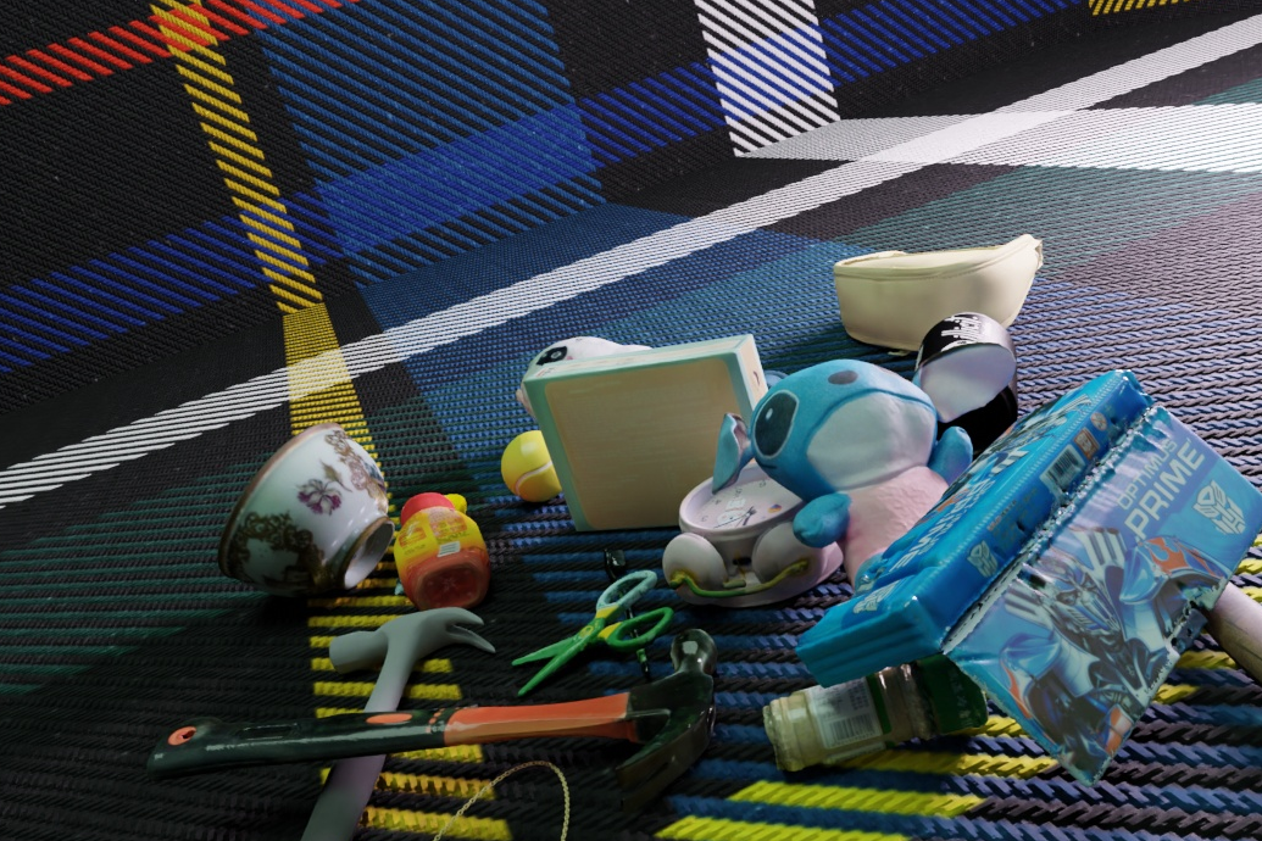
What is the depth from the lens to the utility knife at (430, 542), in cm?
98.8
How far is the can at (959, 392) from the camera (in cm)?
89.0
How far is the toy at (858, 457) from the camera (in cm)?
70.1
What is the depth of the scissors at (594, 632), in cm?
75.4
